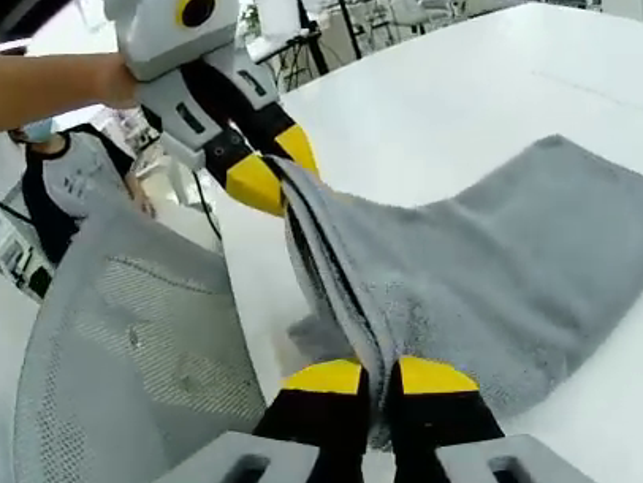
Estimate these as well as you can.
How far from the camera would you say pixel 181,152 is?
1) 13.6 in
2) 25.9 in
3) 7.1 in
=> 3)
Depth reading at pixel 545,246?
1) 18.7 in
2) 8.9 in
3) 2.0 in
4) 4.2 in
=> 2)
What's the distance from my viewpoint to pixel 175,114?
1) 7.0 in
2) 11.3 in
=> 1)
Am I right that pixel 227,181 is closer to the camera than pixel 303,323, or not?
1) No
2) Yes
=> 2)
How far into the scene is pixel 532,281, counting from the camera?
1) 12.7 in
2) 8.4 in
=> 2)
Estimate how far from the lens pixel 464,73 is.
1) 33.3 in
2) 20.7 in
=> 2)
